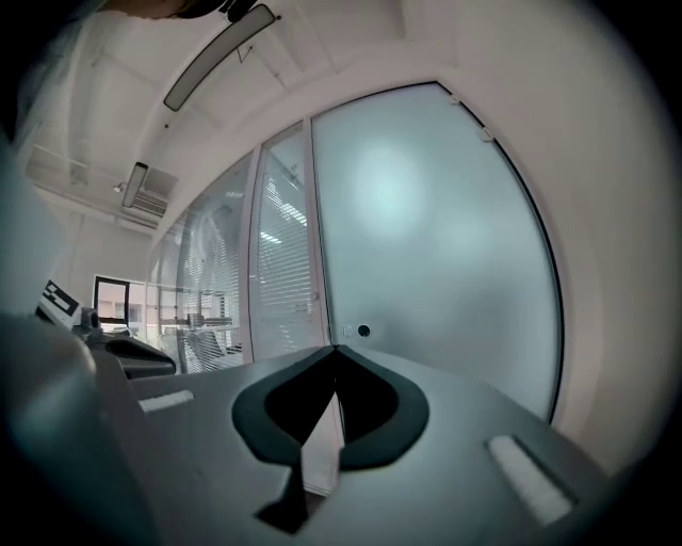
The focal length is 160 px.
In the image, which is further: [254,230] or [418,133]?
[254,230]

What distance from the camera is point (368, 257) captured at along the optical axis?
55.9 cm

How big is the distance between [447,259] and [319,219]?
1.658 feet

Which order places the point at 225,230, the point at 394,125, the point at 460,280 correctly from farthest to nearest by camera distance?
the point at 225,230 > the point at 394,125 > the point at 460,280

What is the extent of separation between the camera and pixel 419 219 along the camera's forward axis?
51.1cm

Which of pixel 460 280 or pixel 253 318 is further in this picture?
pixel 253 318

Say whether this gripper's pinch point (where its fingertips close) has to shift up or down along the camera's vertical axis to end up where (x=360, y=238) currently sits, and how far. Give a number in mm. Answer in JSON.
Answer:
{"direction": "up", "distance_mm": 159}

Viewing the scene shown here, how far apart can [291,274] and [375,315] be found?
1.188ft

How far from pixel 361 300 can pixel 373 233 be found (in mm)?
242

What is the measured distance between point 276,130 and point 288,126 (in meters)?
0.099

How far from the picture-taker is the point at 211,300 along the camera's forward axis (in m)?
0.847

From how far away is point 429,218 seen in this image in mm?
498

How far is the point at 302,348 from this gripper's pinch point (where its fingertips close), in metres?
0.547

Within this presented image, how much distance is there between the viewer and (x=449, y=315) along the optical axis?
433mm

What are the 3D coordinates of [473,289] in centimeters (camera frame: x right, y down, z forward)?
(41.7, 7.0, 41.6)

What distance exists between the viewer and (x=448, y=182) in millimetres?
486

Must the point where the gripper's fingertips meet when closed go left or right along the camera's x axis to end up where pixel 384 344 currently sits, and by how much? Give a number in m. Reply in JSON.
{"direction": "right", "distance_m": 0.152}

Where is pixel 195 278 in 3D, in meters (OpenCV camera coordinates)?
(-1.081, 0.088, 0.965)

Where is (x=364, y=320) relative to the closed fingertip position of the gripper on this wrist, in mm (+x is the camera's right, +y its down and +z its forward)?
(92, 129, 422)

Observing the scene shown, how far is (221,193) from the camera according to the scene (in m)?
1.003

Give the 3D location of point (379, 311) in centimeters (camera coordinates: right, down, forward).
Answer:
(13.2, 14.9, 51.5)

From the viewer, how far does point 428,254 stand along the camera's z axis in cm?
48.5

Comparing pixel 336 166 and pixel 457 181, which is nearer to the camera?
pixel 457 181

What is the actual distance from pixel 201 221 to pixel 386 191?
1.403 meters

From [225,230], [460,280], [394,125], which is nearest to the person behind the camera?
[460,280]

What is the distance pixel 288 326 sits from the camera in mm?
607

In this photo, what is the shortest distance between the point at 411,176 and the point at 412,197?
0.320ft
